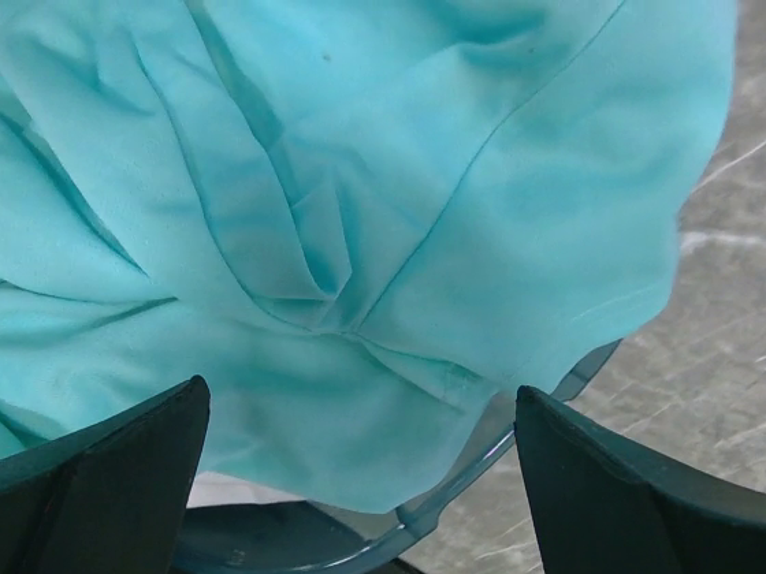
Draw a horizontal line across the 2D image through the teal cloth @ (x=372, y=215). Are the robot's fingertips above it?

No.

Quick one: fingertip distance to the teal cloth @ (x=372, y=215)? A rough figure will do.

2in.

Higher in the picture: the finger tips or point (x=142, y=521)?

The finger tips.

